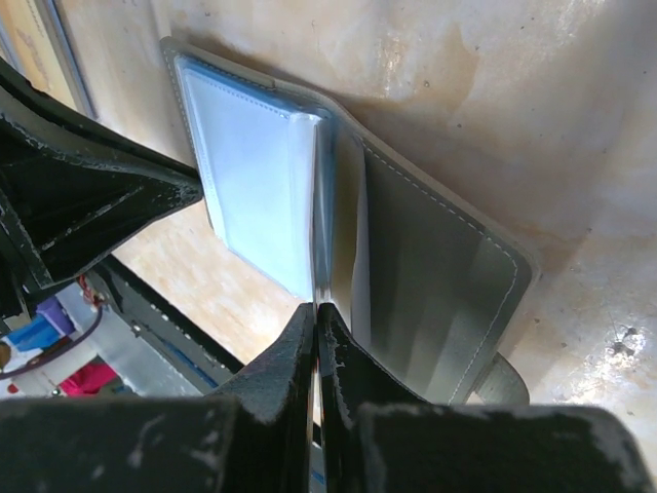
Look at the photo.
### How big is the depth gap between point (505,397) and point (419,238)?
2.1 cm.

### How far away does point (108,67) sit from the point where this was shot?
22.3 cm.

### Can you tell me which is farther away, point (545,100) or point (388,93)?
Point (388,93).

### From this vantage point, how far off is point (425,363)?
16.7 cm.

